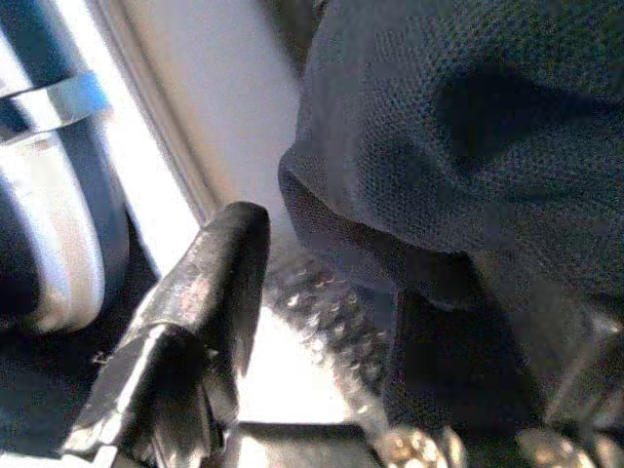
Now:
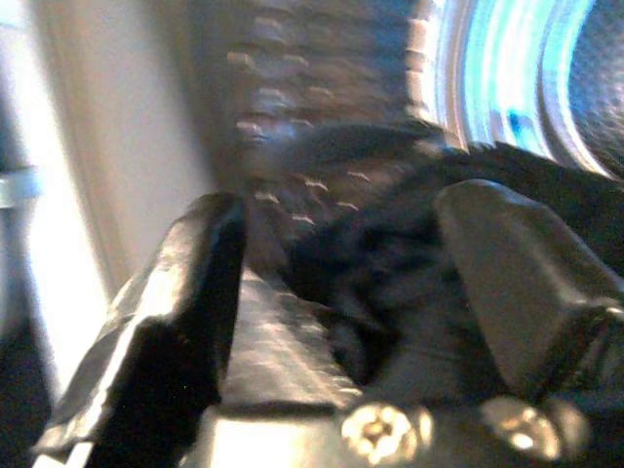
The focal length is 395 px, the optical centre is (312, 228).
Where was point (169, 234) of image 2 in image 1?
on the gripper
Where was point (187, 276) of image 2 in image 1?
on the gripper
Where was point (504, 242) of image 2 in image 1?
on the gripper
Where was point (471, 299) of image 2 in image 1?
on the gripper
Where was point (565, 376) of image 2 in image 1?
on the gripper
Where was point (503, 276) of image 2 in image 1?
on the gripper
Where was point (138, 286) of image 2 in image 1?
on the gripper
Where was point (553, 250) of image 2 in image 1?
on the gripper
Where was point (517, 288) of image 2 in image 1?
on the gripper
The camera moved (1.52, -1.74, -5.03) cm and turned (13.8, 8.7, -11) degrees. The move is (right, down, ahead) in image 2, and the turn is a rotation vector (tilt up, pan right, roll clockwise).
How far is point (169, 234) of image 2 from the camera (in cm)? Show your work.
Same point in image 1: it moves with the camera, so can't triangulate
Depth by eye: about 7.0 cm
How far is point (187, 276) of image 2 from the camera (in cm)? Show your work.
Same point in image 1: it moves with the camera, so can't triangulate
Depth by eye: about 6.0 cm
